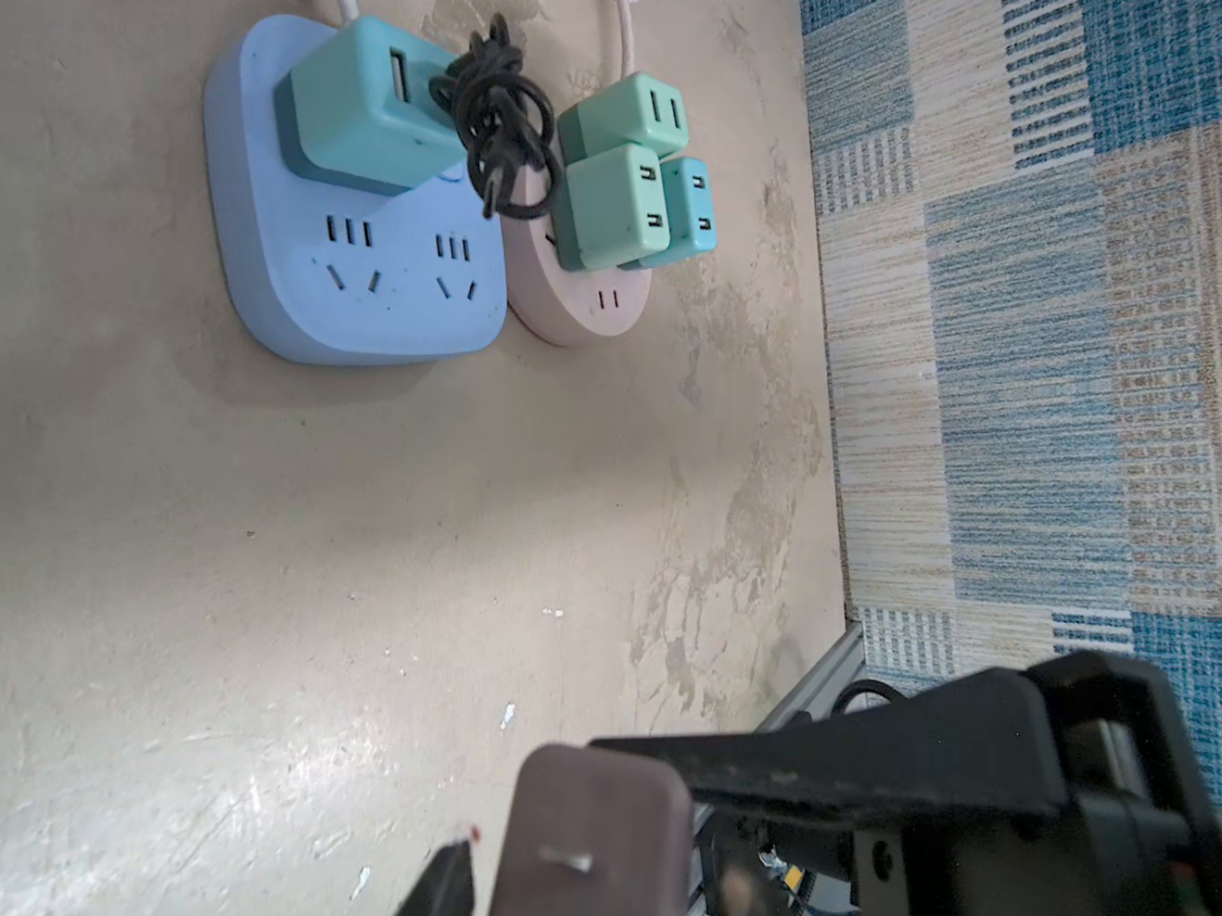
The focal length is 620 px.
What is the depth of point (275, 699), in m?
0.202
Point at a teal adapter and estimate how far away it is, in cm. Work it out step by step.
Location: (360, 107)
Edge pixels: (294, 116), (434, 98)
Apparent size = sqrt((434 - 294)^2 + (116 - 98)^2) = 141 px
Actual size ≈ 3.9 cm
Depth = focal length * actual size / apparent size = 620 * 3.9 / 141 = 17.1 cm
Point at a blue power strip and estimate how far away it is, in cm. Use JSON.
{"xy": [360, 299], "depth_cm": 20.0}
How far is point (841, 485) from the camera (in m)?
0.739
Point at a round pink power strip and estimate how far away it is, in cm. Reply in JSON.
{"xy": [589, 309], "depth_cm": 29.7}
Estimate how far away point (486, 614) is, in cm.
27.5
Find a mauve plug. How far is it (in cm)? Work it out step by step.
Location: (589, 876)
Edge pixels: (496, 883), (686, 904)
Apparent size = sqrt((686 - 496)^2 + (904 - 883)^2) = 191 px
Actual size ≈ 2.7 cm
Depth = focal length * actual size / apparent size = 620 * 2.7 / 191 = 8.8 cm
